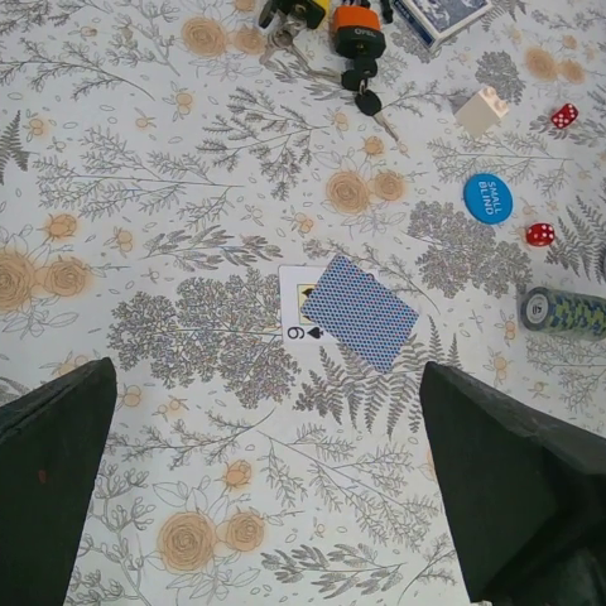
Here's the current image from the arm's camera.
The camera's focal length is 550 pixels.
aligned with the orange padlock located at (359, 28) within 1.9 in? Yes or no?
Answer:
no
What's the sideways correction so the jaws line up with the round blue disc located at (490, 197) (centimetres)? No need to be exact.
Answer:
right by 20 cm
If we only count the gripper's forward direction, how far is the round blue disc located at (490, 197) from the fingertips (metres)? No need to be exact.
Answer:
approx. 0.32 m
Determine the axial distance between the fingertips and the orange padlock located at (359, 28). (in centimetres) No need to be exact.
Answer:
approx. 42 cm
